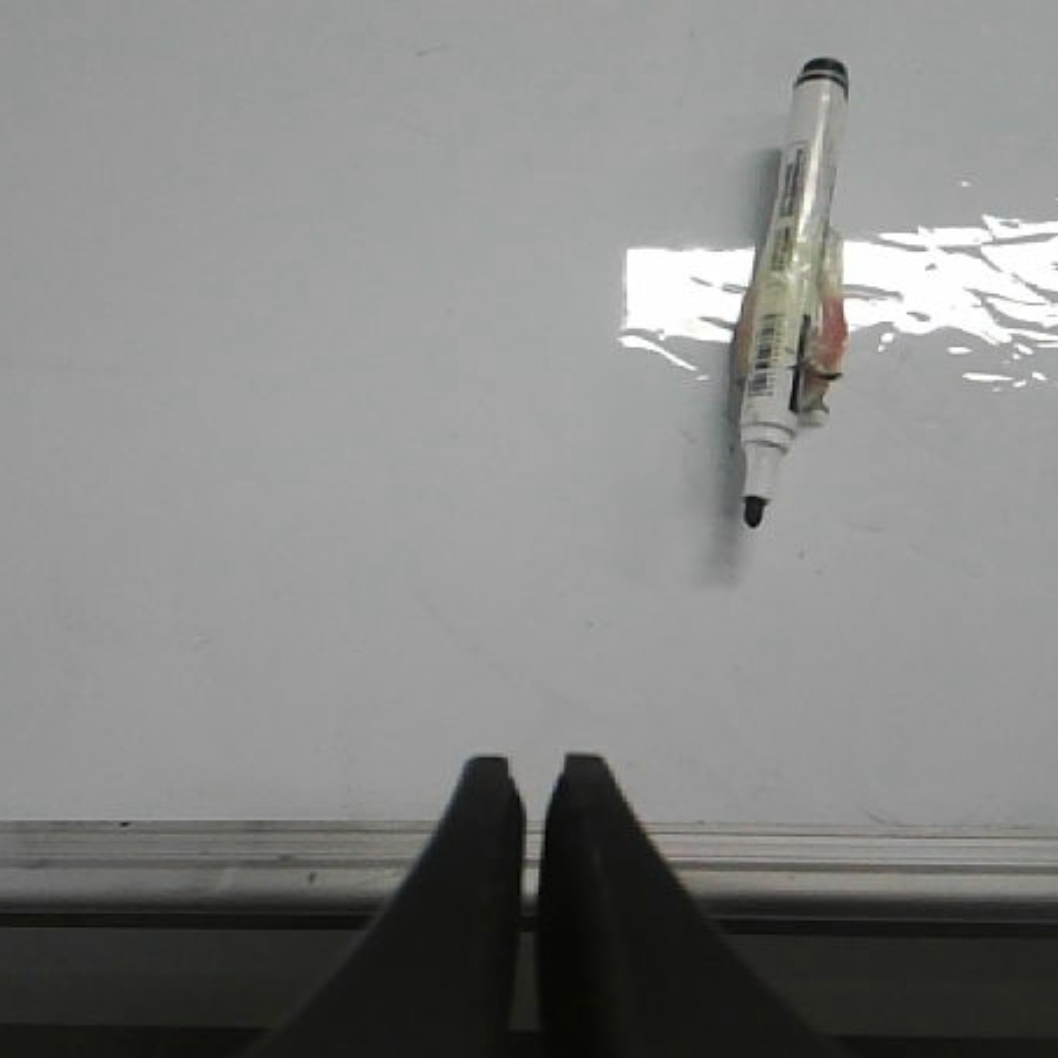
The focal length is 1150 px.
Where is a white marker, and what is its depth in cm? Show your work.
Pixel: (779, 315)
Opposite edges: (751, 285), (819, 297)
Apparent size = √((819 − 751)² + (297 − 285)²) = 69 px
Actual size ≈ 1.8 cm
Depth = focal length × actual size / apparent size = 1150 × 1.8 / 69 = 30.0 cm
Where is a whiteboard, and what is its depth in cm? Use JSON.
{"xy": [262, 460], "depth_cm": 31.5}
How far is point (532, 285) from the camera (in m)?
0.332
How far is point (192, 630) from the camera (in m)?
0.301
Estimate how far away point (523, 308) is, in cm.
33.0
